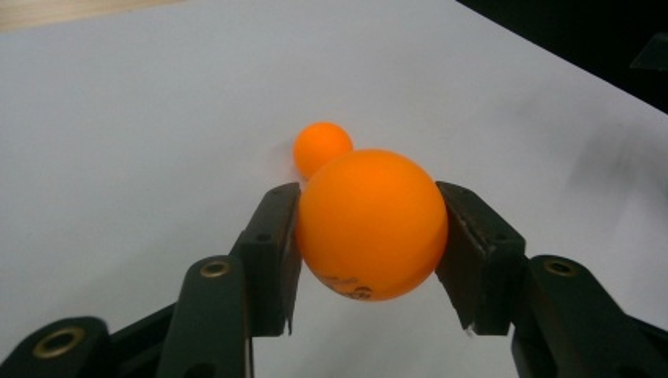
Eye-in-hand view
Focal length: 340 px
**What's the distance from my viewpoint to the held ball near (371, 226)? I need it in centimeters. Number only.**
6.8

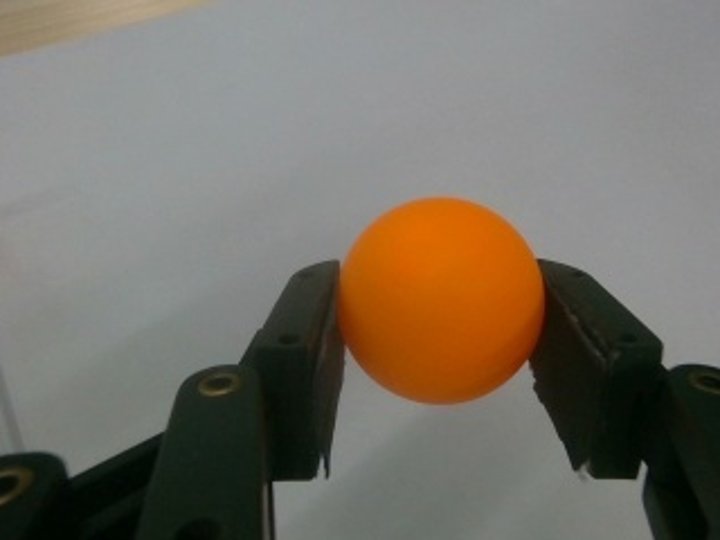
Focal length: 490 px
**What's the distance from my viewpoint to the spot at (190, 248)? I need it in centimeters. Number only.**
22.0

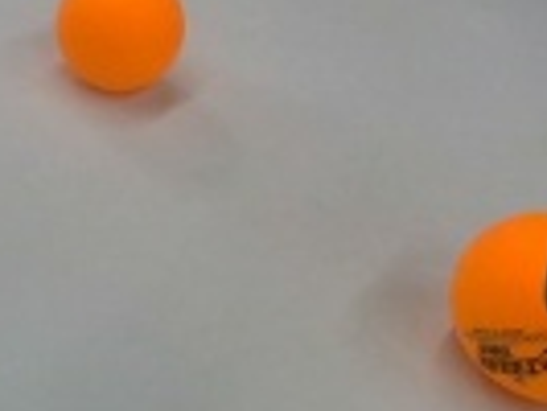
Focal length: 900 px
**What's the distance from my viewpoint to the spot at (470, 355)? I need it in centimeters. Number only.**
22.9

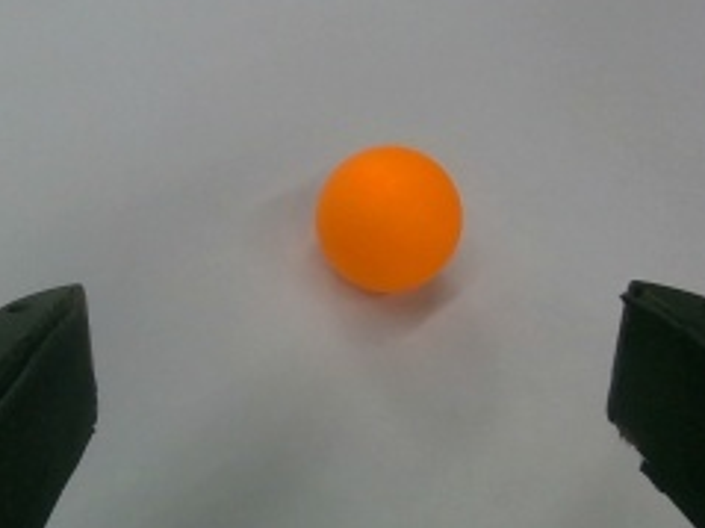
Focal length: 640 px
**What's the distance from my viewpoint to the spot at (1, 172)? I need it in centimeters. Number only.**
18.9

